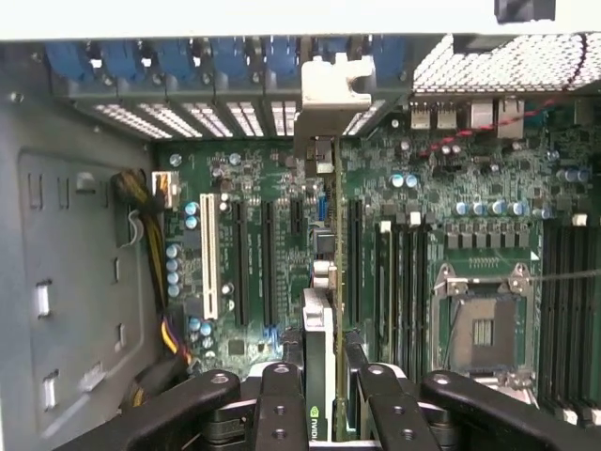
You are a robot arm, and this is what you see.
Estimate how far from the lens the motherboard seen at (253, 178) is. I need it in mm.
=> It's roughly 260 millimetres from the lens.
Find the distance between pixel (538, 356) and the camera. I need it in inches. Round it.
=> The camera is 11 inches from pixel (538, 356).
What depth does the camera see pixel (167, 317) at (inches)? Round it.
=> The depth is 10 inches.
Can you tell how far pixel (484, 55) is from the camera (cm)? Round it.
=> It's roughly 17 centimetres from the lens.
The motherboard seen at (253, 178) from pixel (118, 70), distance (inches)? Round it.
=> Approximately 5 inches.
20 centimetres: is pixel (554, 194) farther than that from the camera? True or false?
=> true
